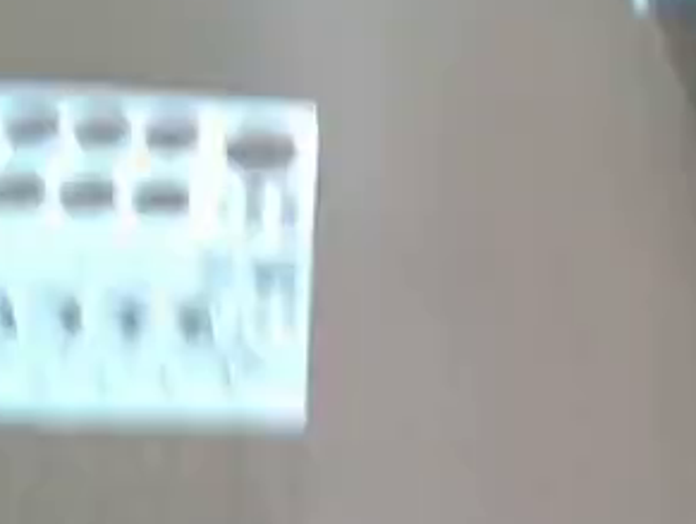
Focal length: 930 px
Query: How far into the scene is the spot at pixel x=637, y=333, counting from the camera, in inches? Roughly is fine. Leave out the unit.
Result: 18
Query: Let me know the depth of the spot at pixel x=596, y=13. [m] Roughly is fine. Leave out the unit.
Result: 0.60
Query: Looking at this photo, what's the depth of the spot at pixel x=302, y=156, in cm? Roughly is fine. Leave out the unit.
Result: 39
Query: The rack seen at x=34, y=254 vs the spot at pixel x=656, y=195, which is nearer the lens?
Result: rack seen at x=34, y=254
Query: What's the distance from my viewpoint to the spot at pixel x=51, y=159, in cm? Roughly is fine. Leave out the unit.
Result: 38
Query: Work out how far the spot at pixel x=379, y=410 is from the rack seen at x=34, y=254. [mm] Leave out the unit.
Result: 166
